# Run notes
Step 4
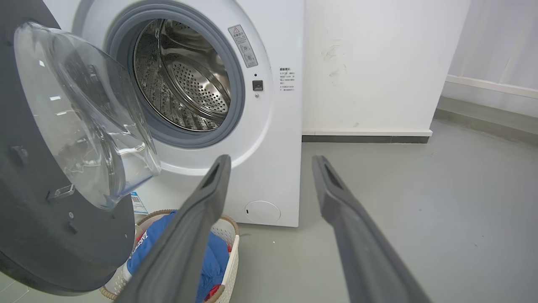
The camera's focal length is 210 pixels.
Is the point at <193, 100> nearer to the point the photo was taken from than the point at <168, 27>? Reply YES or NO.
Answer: NO
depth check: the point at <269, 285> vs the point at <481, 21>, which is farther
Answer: the point at <481, 21>
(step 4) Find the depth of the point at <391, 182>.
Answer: 0.871 m
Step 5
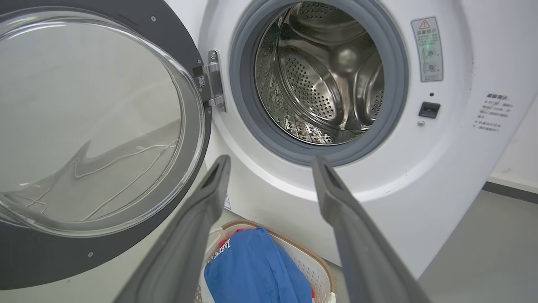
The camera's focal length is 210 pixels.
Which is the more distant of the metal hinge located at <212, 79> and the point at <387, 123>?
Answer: the metal hinge located at <212, 79>
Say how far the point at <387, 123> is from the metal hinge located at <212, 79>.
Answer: 0.367 m
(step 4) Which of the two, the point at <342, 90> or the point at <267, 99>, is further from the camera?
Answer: the point at <342, 90>
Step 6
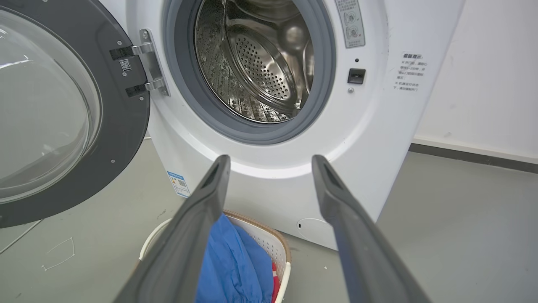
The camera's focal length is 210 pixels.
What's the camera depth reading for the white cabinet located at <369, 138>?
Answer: 0.332 m
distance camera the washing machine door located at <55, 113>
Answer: 0.349 m
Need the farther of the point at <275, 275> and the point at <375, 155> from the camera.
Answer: the point at <275, 275>
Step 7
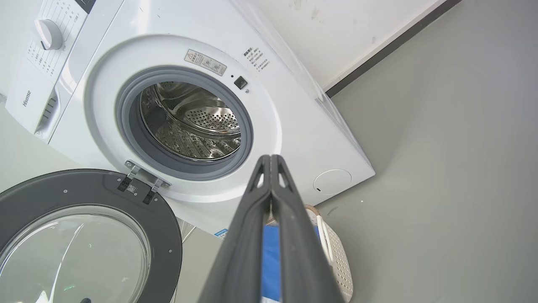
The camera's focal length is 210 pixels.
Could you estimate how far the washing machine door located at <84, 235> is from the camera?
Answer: 0.474 m
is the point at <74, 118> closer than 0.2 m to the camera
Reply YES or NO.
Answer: NO
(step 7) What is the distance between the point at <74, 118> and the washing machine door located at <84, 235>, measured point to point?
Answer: 0.279 m
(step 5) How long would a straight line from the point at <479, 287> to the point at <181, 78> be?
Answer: 0.895 m
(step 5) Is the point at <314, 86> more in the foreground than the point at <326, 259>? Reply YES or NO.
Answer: NO
